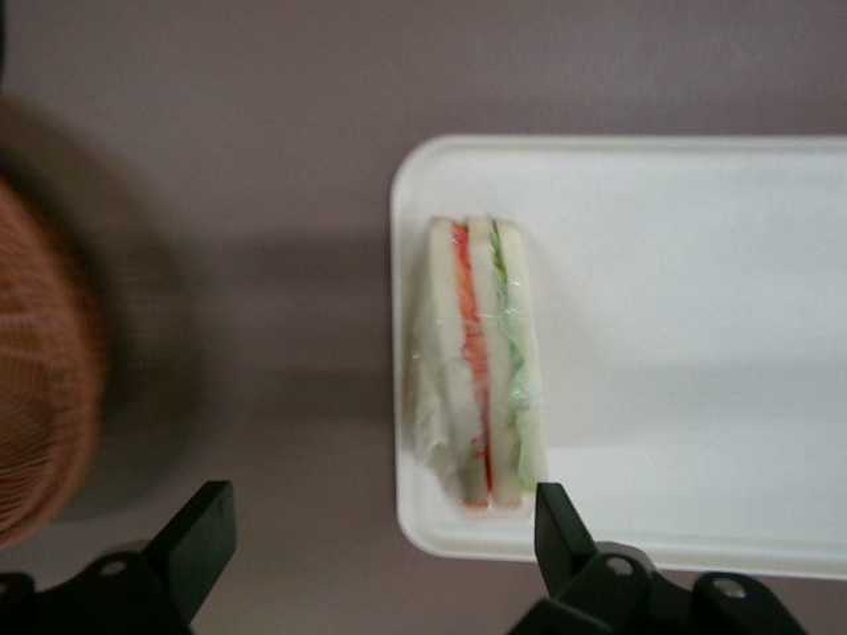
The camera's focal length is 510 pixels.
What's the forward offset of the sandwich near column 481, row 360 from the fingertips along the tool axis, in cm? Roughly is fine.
Approx. 9 centimeters.

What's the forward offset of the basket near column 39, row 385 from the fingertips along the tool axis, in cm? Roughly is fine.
Approx. 16 centimeters.

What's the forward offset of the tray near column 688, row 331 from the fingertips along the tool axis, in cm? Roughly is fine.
Approx. 14 centimeters.

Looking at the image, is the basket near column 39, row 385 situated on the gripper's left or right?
Left.

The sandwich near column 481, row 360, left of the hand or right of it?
Right.

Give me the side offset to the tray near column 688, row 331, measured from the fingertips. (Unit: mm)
Right 164 millimeters.

